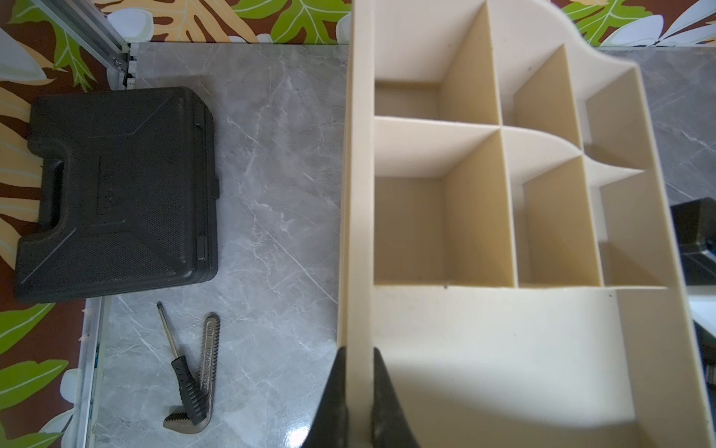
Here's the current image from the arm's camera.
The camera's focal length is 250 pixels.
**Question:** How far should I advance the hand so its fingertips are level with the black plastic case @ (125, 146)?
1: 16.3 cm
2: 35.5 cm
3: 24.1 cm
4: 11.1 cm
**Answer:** 3

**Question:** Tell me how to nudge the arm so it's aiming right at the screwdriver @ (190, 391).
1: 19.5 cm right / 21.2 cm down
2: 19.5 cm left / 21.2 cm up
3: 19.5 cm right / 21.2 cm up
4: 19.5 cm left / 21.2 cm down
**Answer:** 4

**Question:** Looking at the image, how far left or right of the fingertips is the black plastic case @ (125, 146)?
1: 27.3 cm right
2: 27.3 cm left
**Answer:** 2

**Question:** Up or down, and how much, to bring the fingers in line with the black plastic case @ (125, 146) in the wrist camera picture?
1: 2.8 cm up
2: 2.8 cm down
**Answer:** 1

